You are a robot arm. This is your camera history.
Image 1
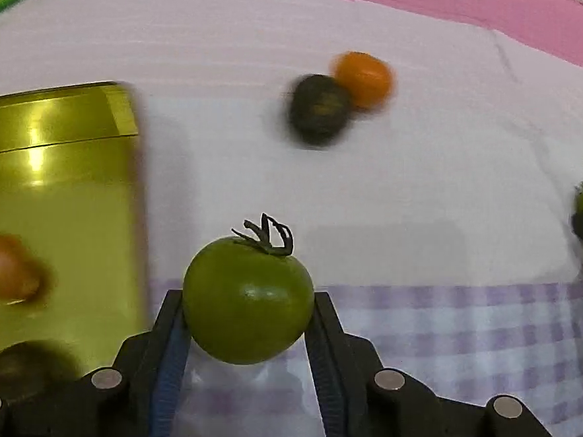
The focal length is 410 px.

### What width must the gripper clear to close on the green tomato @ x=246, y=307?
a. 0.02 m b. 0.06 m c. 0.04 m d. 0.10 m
c. 0.04 m

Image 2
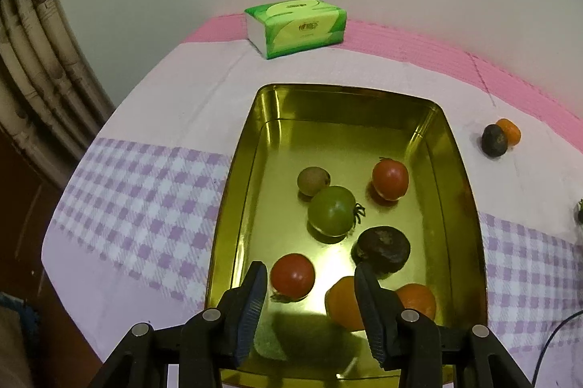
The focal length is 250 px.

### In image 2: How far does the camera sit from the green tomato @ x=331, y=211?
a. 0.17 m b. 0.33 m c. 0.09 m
a. 0.17 m

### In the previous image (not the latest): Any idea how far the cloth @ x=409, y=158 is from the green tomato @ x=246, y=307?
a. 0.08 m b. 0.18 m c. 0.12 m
b. 0.18 m

